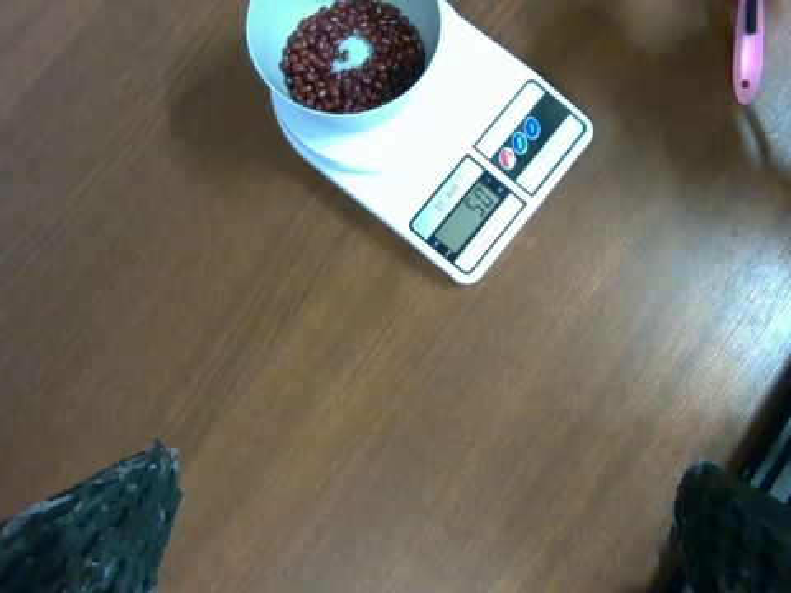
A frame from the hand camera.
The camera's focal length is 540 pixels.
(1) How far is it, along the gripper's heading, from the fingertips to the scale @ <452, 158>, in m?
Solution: 0.311 m ahead.
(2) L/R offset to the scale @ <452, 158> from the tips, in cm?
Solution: Should be 1.1 cm to the right.
